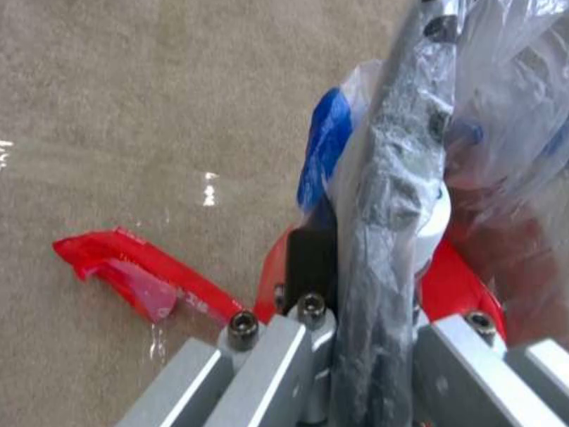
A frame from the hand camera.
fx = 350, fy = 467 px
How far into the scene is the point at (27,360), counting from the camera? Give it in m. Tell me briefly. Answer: 0.349 metres or so.
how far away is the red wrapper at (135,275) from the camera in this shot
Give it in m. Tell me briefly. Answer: It's about 0.376 metres away.
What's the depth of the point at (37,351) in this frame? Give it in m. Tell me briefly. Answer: Estimated at 0.355 metres.
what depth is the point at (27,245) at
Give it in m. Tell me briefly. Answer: 0.383 metres.
